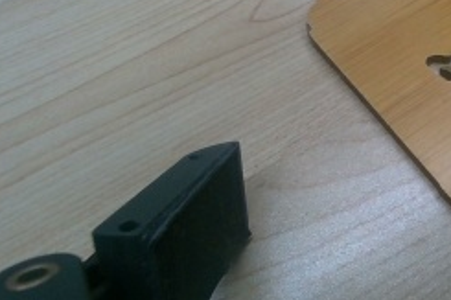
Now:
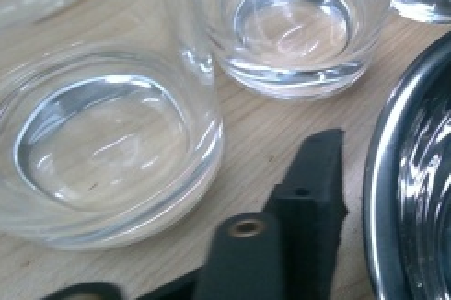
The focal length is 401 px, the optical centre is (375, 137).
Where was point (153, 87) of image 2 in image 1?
out of view
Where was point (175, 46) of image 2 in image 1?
out of view
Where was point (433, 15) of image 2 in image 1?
out of view
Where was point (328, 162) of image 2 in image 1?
on the gripper
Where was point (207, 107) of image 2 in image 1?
out of view
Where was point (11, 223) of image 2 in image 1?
out of view
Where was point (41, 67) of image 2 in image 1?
out of view
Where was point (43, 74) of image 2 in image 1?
out of view
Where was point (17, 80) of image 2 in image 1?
out of view
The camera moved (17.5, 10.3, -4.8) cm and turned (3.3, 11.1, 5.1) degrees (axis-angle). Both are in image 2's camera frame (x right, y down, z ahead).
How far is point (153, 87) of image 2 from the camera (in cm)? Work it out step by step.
Same point in image 1: out of view, so can't triangulate
Estimated depth ≈ 12.7 cm
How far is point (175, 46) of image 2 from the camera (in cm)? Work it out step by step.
Same point in image 1: out of view, so can't triangulate
Estimated depth ≈ 13.7 cm
